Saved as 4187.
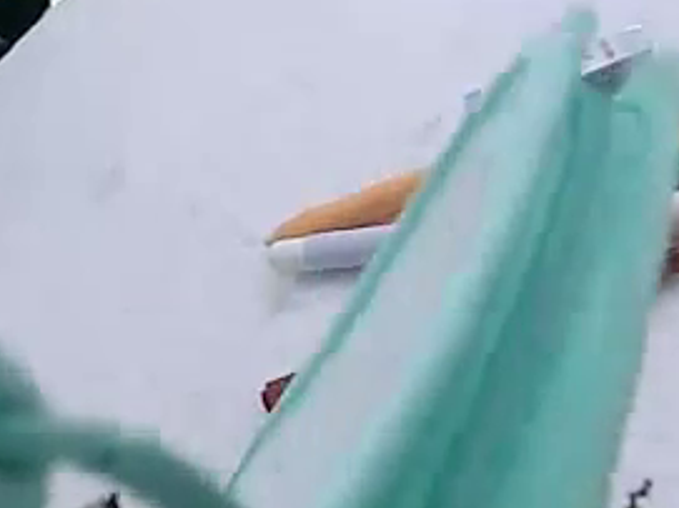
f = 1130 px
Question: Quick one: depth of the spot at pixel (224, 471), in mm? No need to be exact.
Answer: roughly 335 millimeters

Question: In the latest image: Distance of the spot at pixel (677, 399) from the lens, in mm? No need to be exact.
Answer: roughly 295 millimeters

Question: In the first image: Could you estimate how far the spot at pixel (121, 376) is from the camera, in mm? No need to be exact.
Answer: roughly 380 millimeters

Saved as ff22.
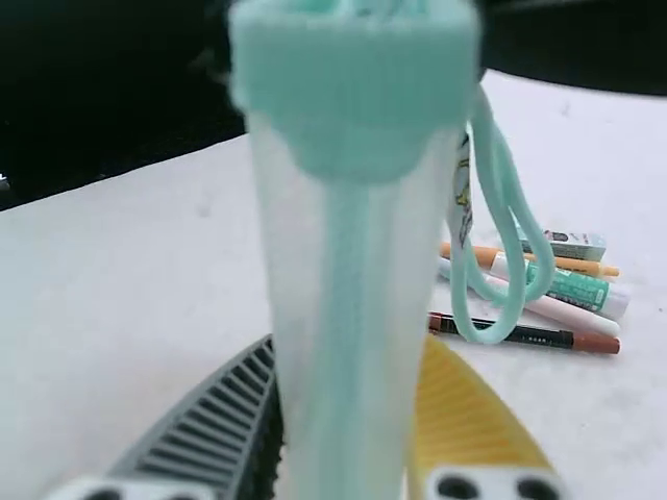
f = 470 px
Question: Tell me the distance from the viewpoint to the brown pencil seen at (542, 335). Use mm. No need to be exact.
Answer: roughly 262 millimeters

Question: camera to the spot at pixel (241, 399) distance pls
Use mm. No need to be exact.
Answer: roughly 116 millimeters

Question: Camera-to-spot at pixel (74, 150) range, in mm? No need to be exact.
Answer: roughly 582 millimeters

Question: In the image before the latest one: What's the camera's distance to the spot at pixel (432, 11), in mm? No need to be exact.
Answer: roughly 443 millimeters

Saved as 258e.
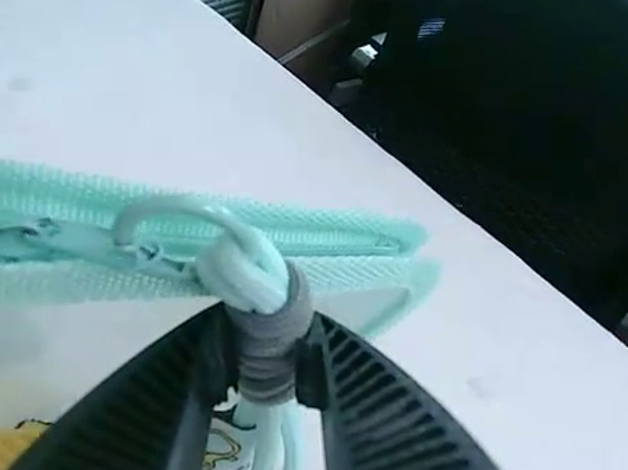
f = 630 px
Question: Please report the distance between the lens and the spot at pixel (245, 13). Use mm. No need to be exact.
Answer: roughly 1177 millimeters

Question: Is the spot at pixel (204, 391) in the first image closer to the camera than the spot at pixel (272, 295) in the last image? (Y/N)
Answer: N

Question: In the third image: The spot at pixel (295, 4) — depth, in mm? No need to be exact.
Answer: roughly 1219 millimeters

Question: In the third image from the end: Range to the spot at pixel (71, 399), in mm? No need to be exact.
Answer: roughly 381 millimeters

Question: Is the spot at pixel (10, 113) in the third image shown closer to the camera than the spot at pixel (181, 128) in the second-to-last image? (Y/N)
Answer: Y

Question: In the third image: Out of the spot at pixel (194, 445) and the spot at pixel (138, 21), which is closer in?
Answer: the spot at pixel (194, 445)

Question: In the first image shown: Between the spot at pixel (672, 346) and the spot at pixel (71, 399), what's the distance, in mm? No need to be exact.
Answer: roughly 195 millimeters

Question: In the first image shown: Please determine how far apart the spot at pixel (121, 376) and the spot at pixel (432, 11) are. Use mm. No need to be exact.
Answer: roughly 182 millimeters

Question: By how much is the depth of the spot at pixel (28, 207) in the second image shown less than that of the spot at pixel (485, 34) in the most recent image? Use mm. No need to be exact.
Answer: 194 millimeters

